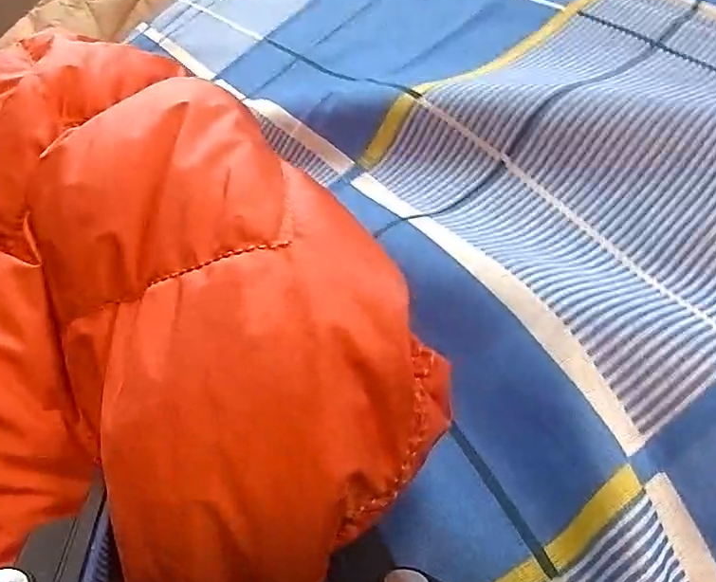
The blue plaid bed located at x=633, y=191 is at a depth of 17 centimeters.
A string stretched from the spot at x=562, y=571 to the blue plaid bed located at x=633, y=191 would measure 11 centimeters.
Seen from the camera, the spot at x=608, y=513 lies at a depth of 12 centimeters.
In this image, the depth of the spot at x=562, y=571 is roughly 12 centimeters.
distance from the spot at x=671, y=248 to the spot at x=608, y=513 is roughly 8 centimeters
